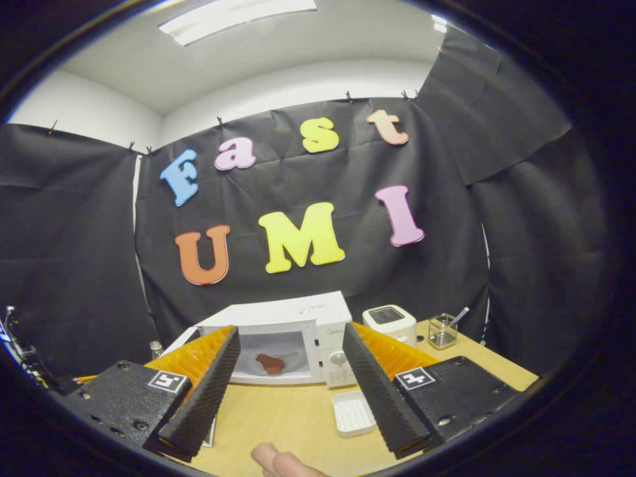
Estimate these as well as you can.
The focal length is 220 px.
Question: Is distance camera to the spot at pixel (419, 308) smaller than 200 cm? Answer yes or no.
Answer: Yes

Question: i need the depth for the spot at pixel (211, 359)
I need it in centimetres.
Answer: 8.6 cm, roughly.

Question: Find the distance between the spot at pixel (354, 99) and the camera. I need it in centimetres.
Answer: Estimated at 104.9 cm.

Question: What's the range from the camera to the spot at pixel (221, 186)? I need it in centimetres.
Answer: Close to 99.7 cm.

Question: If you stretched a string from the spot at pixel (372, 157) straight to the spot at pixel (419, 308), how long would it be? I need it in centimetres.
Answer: Looks like 85.5 cm.

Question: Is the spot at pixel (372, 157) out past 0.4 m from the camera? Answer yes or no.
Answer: Yes

